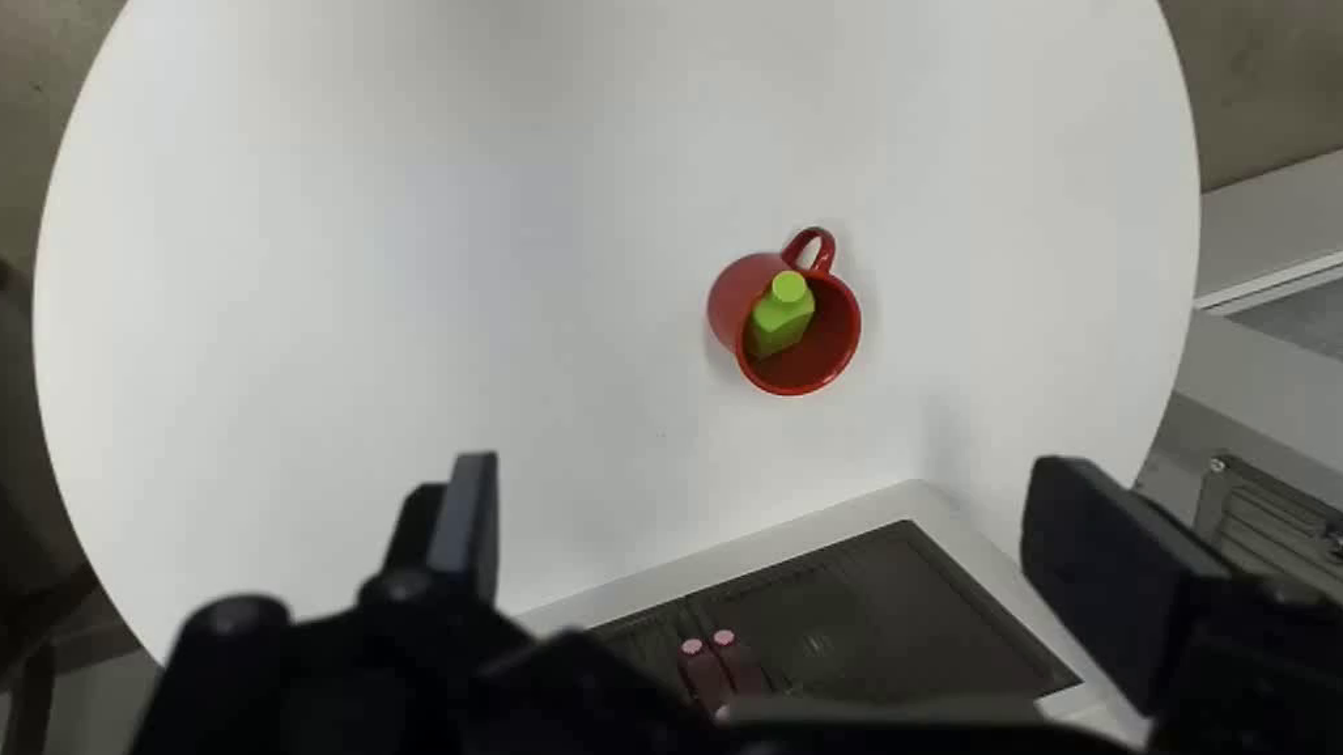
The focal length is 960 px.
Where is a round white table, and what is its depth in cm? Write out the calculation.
Pixel: (389, 241)
Opposite edges: (36, 302), (1194, 159)
Size in pixels = sqrt((1194 - 36)**2 + (302 - 159)**2) = 1167 px
True size ~ 83.3 cm
Depth = focal length * true size / size in pixels = 960 * 83.3 / 1167 = 68.5 cm
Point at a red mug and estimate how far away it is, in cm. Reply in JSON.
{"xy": [834, 339], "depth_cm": 66.3}
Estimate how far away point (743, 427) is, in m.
0.75
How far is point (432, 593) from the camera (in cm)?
11.6
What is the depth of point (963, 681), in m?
0.62
